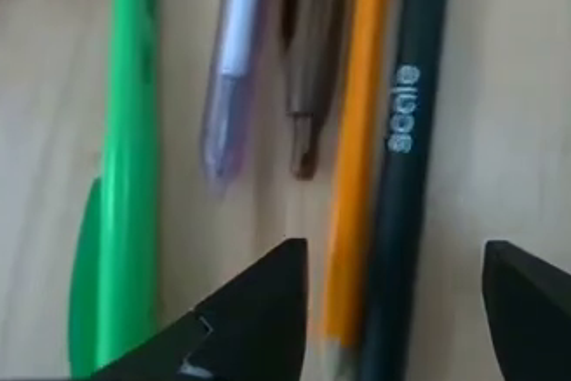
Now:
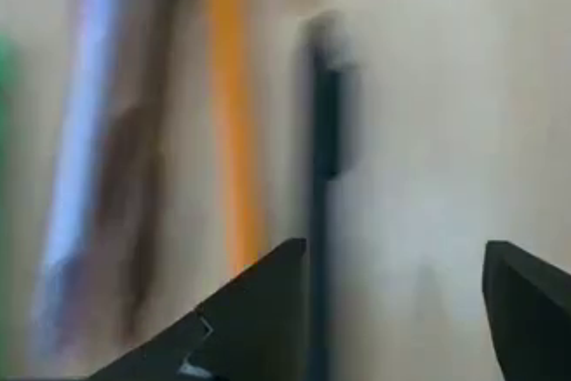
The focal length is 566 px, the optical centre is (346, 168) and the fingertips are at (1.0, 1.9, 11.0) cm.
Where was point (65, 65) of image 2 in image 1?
out of view
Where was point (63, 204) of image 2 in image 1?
[232, 12]
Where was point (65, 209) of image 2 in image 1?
[235, 17]
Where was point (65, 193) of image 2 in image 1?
out of view
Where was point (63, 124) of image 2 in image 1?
out of view
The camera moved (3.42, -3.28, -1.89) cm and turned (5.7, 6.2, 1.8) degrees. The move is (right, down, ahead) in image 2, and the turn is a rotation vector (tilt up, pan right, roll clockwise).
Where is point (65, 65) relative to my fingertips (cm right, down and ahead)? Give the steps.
Match in image 1: out of view, so can't triangulate
Depth by eye: about 16.8 cm
Right of the camera = (x - centre x) * depth / focal length = (65 - 346) * 16.8 / 566 = -8.3 cm
Down from the camera = (y - centre y) * depth / focal length = (65 - 168) * 16.8 / 566 = -3.1 cm
From the fingertips = (right, down, depth) - fingertips = (-8.3, -3.1, 16.8) - (1.0, 1.9, 11.0) = (-9.3, -5.0, 5.8) cm
If I closed now, would that point be between the fingertips? no
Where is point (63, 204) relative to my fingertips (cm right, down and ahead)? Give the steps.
Match in image 1: (232, 12)
Lens distortion: small
Without the rotation = (232, 12) rotated by (-5.7, -6.2, -1.8) degrees = (166, 72)
Disparity in y = 72 - 204 = -132 px
Pixels from centre = 72 - 168 = -96 px
Depth = (focal length * move down - pixels from centre * move ahead) / disparity = (566 * (-3.28) - (-96) * (-1.89)) / (-132) = (-1856.48 - 181.44) / (-132) = -2037.92 / (-132) = 15.4 cm
Right of the camera = (x - centre x) * depth / focal length = (63 - 346) * 15.4 / 566 = -7.7 cm
Down from the camera = (y - centre y) * depth / focal length = (204 - 168) * 15.4 / 566 = 1.0 cm
From the fingertips = (right, down, depth) - fingertips = (-7.7, 1.0, 15.4) - (1.0, 1.9, 11.0) = (-8.7, -0.9, 4.4) cm
If I closed now, would that point be between the fingertips? no
